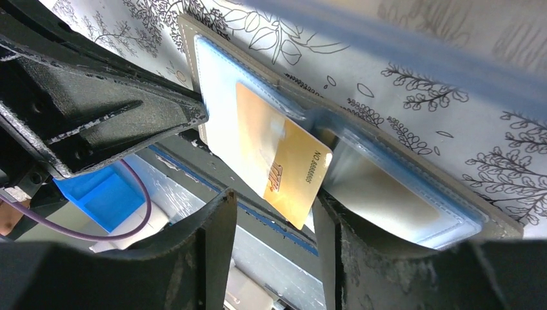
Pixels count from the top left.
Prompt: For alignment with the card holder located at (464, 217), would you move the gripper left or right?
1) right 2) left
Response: 1

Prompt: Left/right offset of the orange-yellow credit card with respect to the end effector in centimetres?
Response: 0.1 centimeters to the right

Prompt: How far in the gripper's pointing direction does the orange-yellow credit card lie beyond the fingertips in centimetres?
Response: 0.8 centimeters

